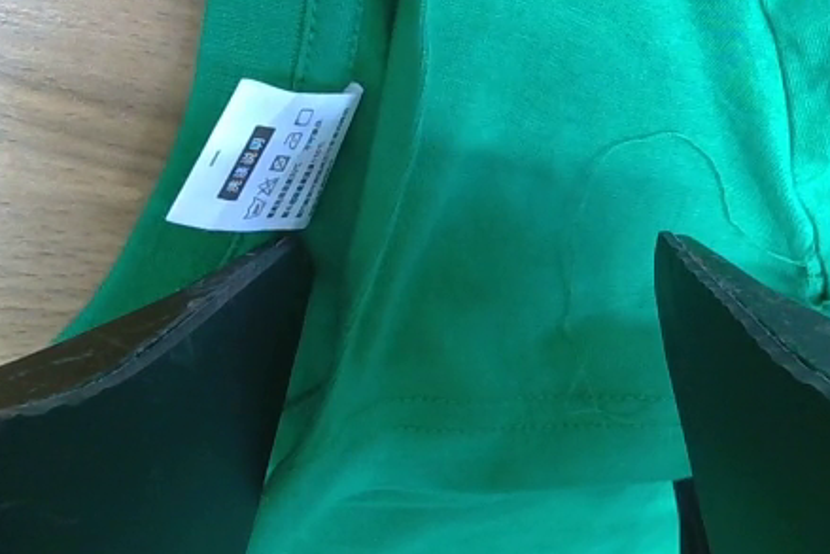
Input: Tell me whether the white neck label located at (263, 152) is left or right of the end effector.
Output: left
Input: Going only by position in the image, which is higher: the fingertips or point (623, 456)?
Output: the fingertips
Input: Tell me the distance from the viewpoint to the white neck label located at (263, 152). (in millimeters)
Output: 130
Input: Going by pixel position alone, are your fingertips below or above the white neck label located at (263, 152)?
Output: below
